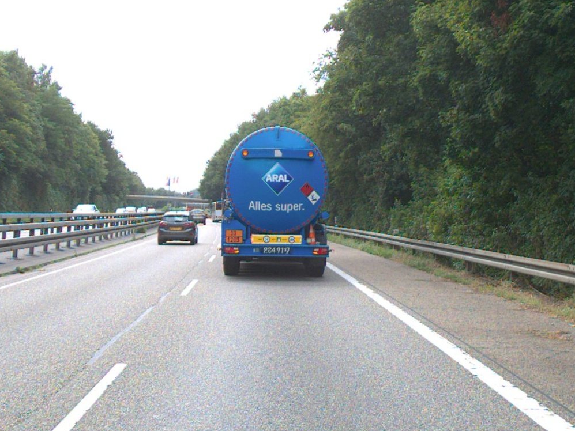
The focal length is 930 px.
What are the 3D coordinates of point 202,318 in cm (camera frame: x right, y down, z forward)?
(-122, 142, 1336)

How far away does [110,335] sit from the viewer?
37.7 ft

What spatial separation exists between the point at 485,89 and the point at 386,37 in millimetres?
7981

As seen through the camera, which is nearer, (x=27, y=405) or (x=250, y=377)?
(x=27, y=405)

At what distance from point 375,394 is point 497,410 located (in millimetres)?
1141

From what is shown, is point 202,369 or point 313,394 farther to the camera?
point 202,369

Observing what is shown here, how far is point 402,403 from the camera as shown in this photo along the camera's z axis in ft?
24.8

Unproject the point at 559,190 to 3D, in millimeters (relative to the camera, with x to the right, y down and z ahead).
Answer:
(7055, -615, 24128)

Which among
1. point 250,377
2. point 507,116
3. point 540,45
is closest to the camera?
point 250,377

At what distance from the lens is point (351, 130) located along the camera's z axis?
5549cm

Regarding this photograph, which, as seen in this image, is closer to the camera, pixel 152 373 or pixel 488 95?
pixel 152 373

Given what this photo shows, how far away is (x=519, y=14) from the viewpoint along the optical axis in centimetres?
2059

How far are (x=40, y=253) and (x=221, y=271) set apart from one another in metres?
8.07

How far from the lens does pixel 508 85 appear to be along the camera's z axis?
75.4 feet

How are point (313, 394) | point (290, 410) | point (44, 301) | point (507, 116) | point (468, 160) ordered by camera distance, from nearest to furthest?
point (290, 410) < point (313, 394) < point (44, 301) < point (507, 116) < point (468, 160)

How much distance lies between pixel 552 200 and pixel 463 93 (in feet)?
11.6

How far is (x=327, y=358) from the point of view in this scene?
996 centimetres

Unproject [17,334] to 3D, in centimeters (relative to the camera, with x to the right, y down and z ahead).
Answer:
(-334, 140, 1153)

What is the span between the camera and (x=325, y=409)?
7400mm

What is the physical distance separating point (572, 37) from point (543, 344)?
34.7ft

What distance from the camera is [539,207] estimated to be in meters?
25.4

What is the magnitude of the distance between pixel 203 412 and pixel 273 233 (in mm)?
13777

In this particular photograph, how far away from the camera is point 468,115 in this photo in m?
29.6
